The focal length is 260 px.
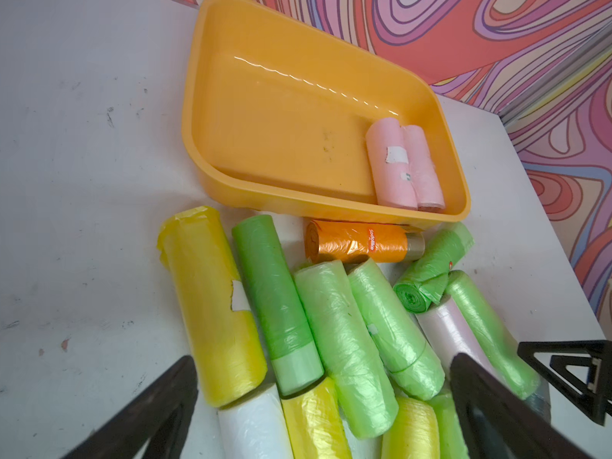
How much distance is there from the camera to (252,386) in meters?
0.196

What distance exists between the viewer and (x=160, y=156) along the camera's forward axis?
0.274 metres

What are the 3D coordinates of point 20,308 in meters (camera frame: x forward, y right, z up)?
(0.196, -0.202, -0.053)

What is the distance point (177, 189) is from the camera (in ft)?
0.879

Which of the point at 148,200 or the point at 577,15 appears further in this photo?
the point at 577,15

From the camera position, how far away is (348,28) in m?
0.460

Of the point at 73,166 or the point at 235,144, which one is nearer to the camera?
the point at 73,166

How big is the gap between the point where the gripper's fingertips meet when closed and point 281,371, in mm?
137

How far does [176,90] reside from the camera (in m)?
0.311

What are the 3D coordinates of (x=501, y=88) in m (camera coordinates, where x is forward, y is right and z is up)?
(0.600, 0.484, 0.326)

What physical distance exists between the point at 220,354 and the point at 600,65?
87.0 cm

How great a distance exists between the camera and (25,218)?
0.215 metres

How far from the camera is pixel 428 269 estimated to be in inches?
11.84

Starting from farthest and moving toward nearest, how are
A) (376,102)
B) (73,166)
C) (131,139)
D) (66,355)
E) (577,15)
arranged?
(577,15) > (376,102) > (131,139) > (73,166) > (66,355)

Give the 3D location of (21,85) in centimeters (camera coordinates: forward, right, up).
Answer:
(25.1, -26.1, 12.4)

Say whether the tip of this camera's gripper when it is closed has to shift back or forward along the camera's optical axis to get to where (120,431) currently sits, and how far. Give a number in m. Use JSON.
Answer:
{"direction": "back", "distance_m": 0.029}

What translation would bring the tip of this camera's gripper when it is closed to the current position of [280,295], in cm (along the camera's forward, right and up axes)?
(13.3, -2.8, -0.5)

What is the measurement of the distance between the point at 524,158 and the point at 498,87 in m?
0.189

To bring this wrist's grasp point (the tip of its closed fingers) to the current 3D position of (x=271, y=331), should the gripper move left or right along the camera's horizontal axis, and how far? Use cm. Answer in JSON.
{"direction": "left", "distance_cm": 3.4}

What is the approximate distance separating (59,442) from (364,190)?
355mm

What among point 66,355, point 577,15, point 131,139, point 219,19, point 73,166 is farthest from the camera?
point 577,15

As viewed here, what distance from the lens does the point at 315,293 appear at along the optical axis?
0.764 ft

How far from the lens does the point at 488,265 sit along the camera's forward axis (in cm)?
40.5

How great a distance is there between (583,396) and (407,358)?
161 mm

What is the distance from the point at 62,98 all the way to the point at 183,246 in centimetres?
19.6

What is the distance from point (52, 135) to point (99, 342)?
180mm

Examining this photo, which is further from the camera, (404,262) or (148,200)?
(404,262)
